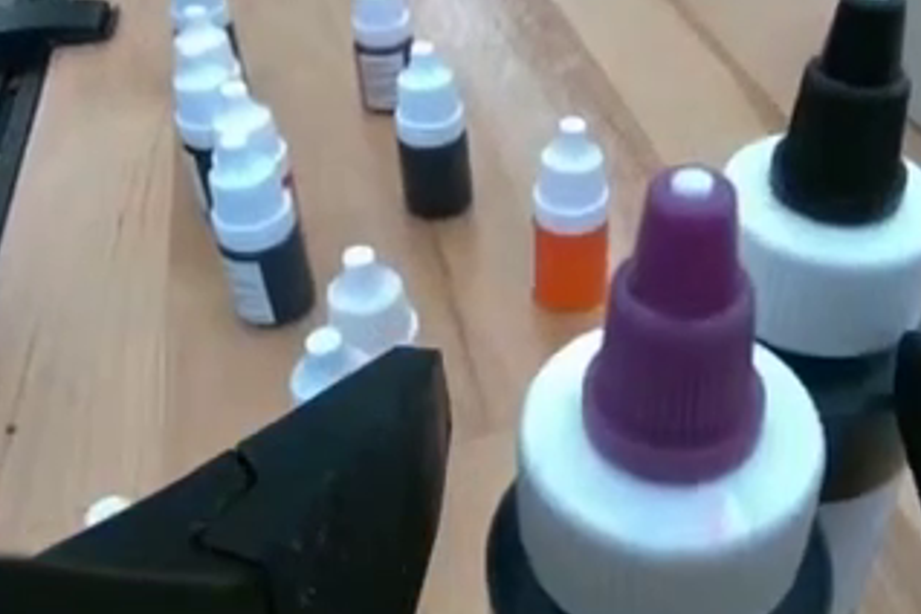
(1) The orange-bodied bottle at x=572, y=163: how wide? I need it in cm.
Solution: Approx. 1.7 centimeters
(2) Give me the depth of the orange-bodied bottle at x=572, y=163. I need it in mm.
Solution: Approx. 212 millimeters
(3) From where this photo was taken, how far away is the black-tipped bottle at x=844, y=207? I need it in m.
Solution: Approx. 0.100 meters
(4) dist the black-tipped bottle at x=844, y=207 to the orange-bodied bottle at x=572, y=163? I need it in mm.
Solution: Approx. 116 millimeters
